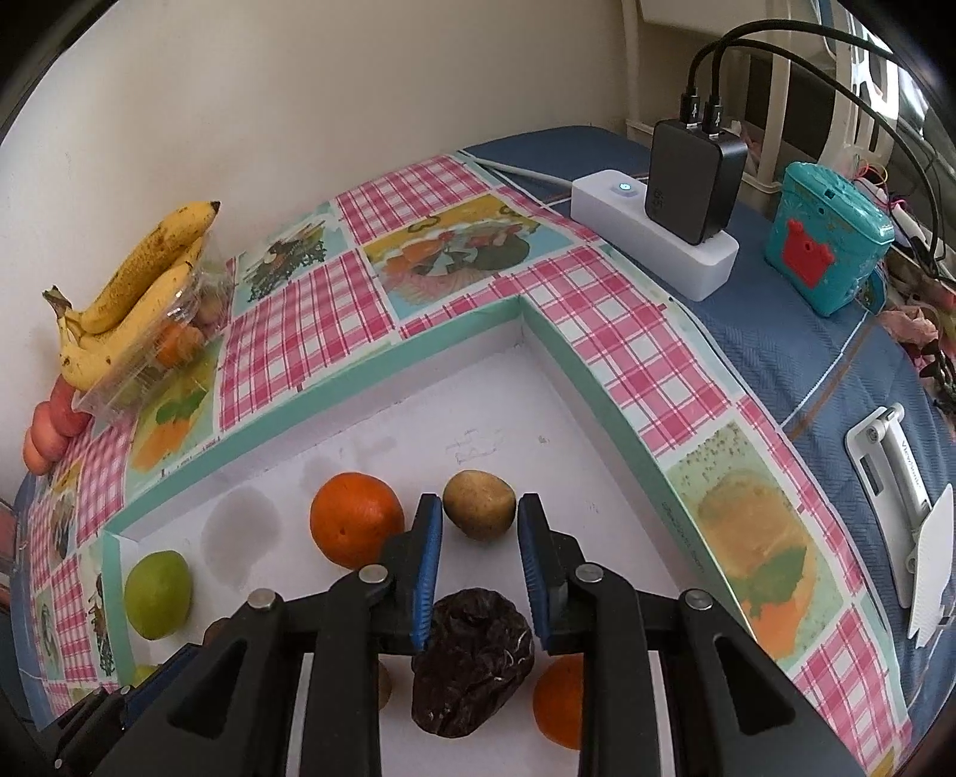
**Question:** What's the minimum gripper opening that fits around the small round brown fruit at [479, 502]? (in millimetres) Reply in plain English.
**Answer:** The true width of the small round brown fruit at [479, 502] is 26mm.

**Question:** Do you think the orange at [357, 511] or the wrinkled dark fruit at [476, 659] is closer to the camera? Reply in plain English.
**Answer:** Comparing the orange at [357, 511] with the wrinkled dark fruit at [476, 659], the nearer to the camera is the wrinkled dark fruit.

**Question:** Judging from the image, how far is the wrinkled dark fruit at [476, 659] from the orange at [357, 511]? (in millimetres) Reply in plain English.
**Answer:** The orange at [357, 511] lies at a distance from the wrinkled dark fruit at [476, 659] of about 60mm.

